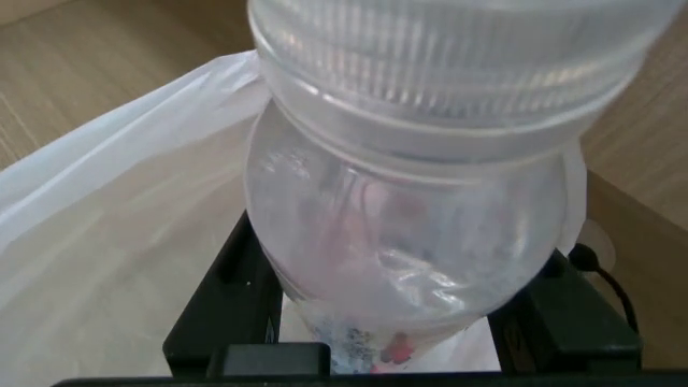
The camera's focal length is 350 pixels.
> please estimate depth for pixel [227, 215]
Approximately 0.233 meters.
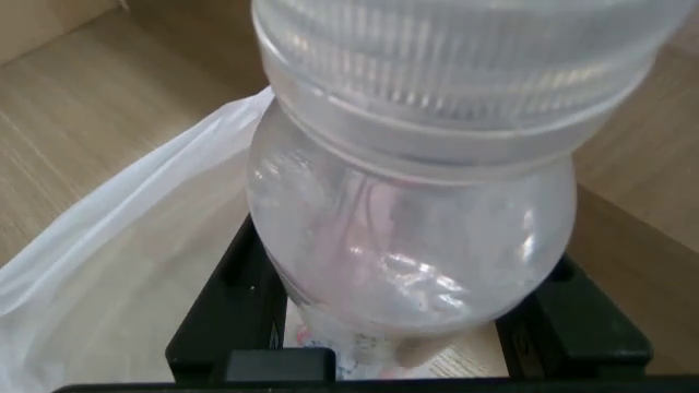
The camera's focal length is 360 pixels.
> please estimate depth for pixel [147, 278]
Approximately 0.262 meters.
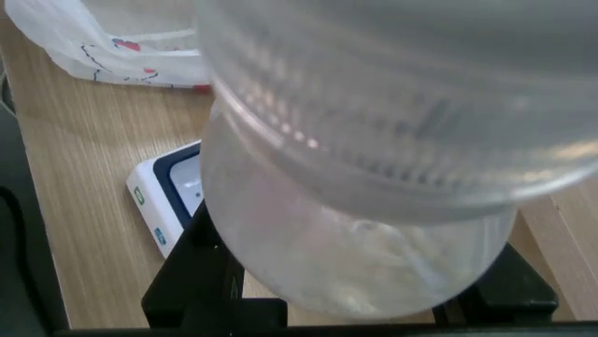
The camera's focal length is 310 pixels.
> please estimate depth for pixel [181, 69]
Approximately 0.343 meters.
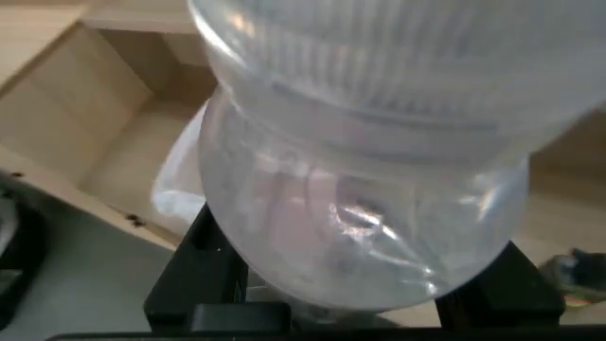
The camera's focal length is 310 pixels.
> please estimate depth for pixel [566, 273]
Approximately 0.405 meters.
